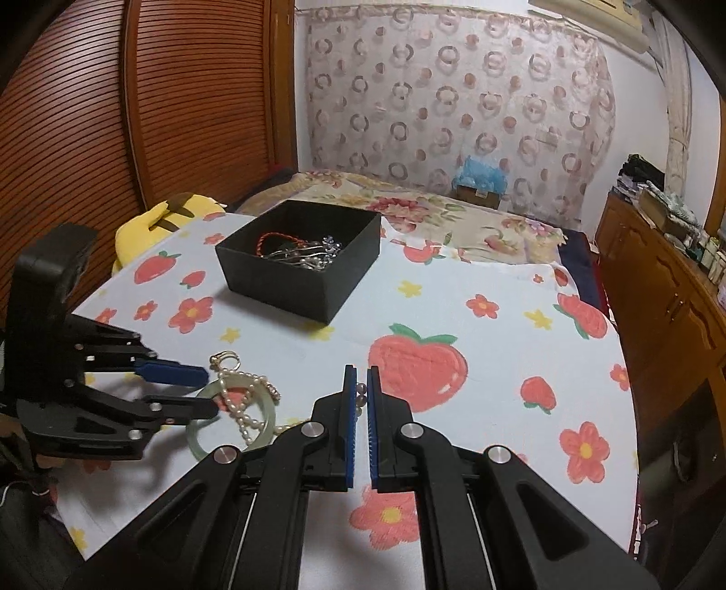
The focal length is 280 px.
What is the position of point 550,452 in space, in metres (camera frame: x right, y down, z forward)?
(0.137, 0.106, 0.148)

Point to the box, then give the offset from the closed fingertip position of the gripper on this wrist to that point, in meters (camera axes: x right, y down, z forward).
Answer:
[300,268], offset (-0.050, -0.066, 0.086)

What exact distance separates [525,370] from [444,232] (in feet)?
2.953

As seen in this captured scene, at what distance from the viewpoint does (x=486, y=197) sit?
159.5 cm

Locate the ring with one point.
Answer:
(225, 361)

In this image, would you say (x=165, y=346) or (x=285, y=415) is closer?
(x=285, y=415)

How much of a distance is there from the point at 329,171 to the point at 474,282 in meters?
1.341

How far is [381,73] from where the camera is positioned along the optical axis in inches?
58.74

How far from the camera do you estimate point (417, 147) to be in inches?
70.39

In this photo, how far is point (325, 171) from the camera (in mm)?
1397

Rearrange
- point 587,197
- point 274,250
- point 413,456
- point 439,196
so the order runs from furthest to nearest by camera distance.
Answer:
point 587,197 > point 439,196 > point 274,250 > point 413,456

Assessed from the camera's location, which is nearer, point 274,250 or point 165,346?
point 165,346

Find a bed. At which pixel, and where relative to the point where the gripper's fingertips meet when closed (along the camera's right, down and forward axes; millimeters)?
(409, 200), offset (220, -531, 1099)

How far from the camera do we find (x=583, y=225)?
1530 mm

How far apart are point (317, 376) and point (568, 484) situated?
21.0 cm

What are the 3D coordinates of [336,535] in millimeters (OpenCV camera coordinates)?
(-15, 132, 120)

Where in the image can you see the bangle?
(194, 445)

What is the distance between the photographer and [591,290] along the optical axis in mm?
737

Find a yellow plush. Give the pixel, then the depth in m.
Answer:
[168,218], 0.616 m

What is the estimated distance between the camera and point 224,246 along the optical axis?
25.6 centimetres

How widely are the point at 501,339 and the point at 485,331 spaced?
17 millimetres

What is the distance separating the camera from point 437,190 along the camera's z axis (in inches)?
76.54
